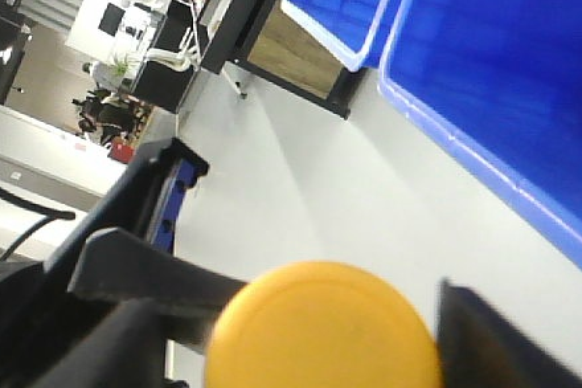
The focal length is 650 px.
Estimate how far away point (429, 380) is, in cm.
10.1
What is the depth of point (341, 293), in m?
0.11
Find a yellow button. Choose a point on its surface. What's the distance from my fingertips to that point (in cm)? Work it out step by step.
Where the fingertips would meet: at (299, 341), depth ~ 11.7 cm
Yellow button: at (323, 383), depth ~ 10.0 cm
Forward = object depth - fingertip depth = 10.0 - 11.7 = -1.7 cm
Right of the fingertips ~ 0.3 cm
Down from the fingertips ~ 0.2 cm
Distance = sqrt(forward**2 + right**2 + down**2) = sqrt((-1.7)**2 + 0.3**2 + 0.2**2) = 1.7 cm
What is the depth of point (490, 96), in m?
0.48
